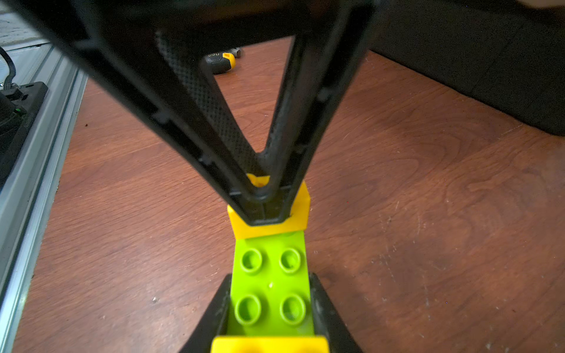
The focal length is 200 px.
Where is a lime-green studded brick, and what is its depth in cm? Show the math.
Pixel: (269, 310)
Opposite edges: (231, 290), (308, 282)
Apparent span = √((308 - 231)² + (290 - 282)²) = 77 px
True span ≈ 3.2 cm
Distance = focal length · true span / apparent span = 200 · 3.2 / 77 = 8.3 cm
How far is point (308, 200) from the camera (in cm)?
8.1
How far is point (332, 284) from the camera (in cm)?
13.1
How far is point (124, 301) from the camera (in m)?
0.136
